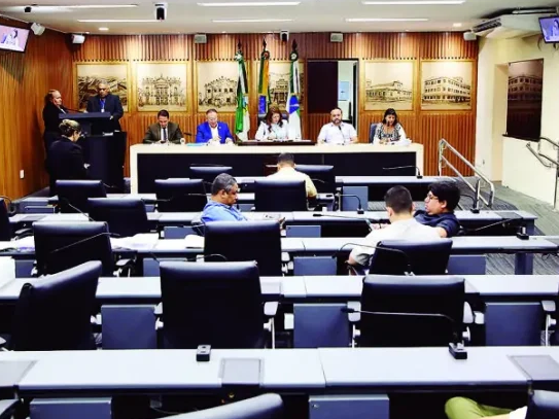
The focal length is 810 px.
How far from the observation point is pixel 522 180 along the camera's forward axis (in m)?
13.2

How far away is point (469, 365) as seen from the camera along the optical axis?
3092 mm

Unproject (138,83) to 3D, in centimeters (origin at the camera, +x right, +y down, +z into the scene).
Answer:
(-281, -250, 1601)

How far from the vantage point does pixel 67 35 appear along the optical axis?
1572cm

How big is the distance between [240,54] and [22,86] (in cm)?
372

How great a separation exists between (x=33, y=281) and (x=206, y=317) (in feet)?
2.71

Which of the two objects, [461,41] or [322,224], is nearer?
[322,224]

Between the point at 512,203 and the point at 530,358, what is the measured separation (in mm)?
8935

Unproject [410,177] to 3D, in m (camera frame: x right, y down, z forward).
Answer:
(1.65, -0.40, 10.21)

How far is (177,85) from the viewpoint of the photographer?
52.6 ft

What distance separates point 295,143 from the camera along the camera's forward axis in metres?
11.9

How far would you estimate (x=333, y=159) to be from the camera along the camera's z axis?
11.8 m

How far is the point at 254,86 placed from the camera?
1590 cm

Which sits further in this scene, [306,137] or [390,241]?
[306,137]

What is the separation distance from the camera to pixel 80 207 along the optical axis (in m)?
7.61

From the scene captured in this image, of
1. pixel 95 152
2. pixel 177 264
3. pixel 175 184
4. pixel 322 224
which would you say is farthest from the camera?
pixel 95 152

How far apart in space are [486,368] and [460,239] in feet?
9.45

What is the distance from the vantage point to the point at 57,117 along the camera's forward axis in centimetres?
1366

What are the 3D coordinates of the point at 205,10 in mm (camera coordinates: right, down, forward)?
(-1092, -2925, 11864)

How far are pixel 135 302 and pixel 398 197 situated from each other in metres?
1.92

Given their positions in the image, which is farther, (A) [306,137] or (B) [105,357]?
(A) [306,137]

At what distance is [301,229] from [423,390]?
377 centimetres

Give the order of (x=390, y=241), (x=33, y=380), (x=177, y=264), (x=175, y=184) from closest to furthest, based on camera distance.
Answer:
(x=33, y=380)
(x=177, y=264)
(x=390, y=241)
(x=175, y=184)
